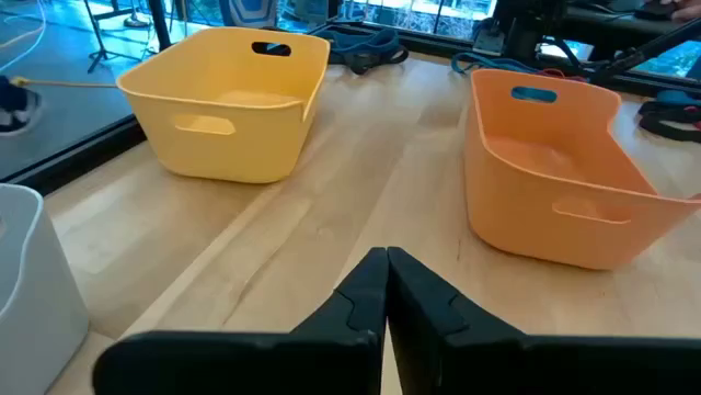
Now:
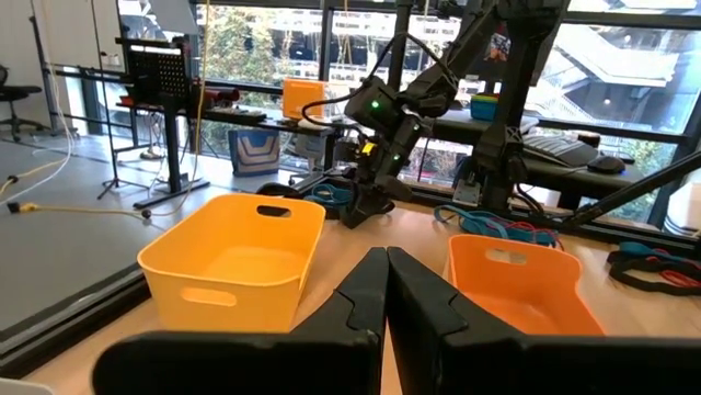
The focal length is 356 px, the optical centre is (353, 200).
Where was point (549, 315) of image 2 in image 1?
[572, 158]
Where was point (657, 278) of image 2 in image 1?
[691, 127]
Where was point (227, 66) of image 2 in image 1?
out of view
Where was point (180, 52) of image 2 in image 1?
out of view
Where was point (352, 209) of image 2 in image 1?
[359, 55]
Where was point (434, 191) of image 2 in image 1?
[452, 40]
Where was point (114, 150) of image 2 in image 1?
[93, 17]
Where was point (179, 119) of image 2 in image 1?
out of view
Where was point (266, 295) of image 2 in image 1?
[267, 121]
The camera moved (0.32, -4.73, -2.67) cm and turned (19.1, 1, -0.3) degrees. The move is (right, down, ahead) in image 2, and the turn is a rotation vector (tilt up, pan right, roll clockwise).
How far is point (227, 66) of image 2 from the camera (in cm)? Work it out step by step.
Same point in image 1: out of view, so can't triangulate
Estimated depth ≈ 365.0 cm
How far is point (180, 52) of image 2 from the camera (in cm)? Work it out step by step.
Same point in image 1: out of view, so can't triangulate
Estimated depth ≈ 199.4 cm
